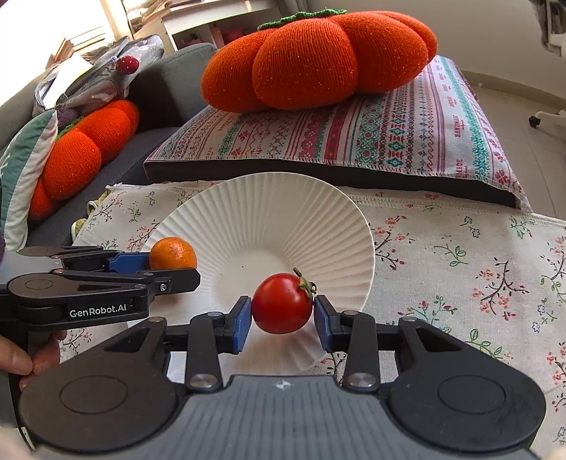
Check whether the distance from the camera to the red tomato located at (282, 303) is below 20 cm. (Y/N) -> Y
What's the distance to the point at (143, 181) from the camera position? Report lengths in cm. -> Depth: 48.7 cm.
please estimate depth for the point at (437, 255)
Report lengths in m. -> The depth is 0.211 m.
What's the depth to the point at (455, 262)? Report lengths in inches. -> Roughly 7.9 in from the viewpoint.
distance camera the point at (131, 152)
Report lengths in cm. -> 50.4 cm, roughly.
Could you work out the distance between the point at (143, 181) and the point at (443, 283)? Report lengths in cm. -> Around 52.9 cm.
